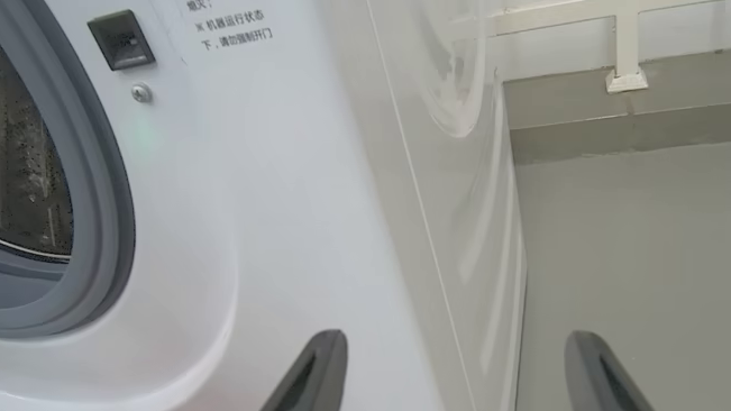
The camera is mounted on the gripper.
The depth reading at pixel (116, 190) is 303 mm.
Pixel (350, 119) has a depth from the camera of 226 mm.
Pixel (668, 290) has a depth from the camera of 657 mm.
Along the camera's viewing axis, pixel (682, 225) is 763 mm out.
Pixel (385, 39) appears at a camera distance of 265 mm.
